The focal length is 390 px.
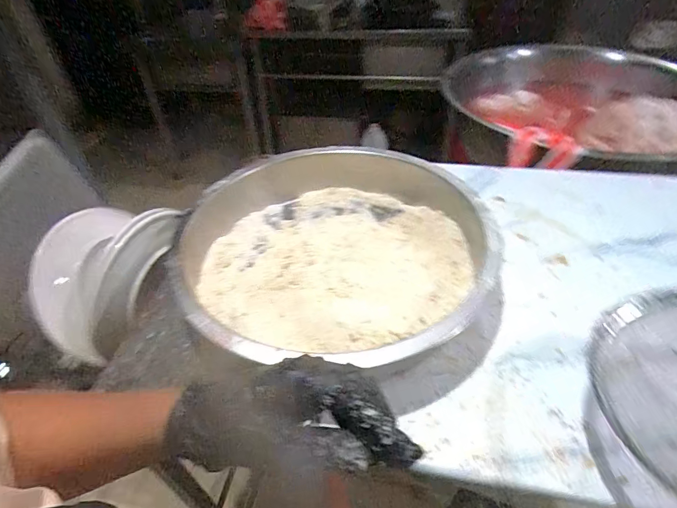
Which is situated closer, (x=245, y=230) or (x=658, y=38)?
(x=245, y=230)

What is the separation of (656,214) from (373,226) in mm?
421

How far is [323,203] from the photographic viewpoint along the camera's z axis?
63.6 centimetres

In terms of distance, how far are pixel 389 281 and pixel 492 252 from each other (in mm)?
122

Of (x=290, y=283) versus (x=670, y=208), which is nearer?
(x=290, y=283)

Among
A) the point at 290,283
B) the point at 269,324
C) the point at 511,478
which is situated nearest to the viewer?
the point at 511,478

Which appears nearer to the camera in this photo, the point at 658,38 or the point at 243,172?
the point at 243,172

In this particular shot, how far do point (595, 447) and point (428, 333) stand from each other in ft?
0.589

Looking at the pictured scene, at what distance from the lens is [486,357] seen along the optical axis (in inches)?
16.41

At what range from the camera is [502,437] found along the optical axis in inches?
14.15

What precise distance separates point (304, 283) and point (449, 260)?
0.197 meters

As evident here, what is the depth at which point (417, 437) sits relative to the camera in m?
0.362

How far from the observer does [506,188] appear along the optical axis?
25.46 inches

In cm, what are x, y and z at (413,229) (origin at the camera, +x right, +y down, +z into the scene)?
(10.9, -3.6, 56.4)

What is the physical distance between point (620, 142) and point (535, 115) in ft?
0.860

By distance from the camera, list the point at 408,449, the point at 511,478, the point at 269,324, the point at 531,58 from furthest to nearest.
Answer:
the point at 531,58
the point at 269,324
the point at 511,478
the point at 408,449

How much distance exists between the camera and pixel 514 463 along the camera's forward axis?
0.338 m

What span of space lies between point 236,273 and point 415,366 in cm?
26.3

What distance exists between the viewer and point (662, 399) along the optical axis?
373mm

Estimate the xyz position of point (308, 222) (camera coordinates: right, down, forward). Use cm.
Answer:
(-4.7, -4.8, 60.3)

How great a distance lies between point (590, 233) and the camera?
55.7 centimetres

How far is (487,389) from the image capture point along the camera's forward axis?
39.2 cm

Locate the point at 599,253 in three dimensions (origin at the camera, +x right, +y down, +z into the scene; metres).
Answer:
(0.352, -0.001, 0.524)
